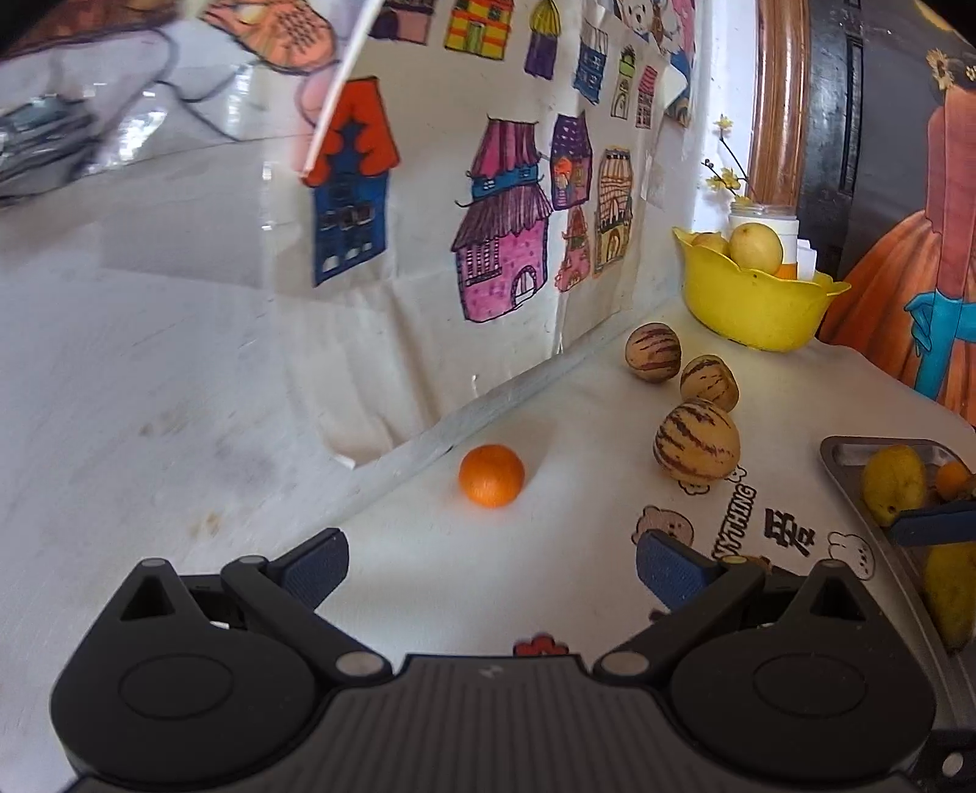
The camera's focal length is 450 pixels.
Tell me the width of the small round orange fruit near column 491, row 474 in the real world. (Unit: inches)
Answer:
roughly 1.3 in
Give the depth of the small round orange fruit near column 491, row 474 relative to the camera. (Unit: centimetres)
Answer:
roughly 22.0 cm
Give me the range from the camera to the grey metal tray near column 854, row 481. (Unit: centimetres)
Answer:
roughly 25.2 cm
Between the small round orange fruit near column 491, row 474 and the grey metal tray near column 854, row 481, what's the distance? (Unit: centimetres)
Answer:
roughly 27.1 cm
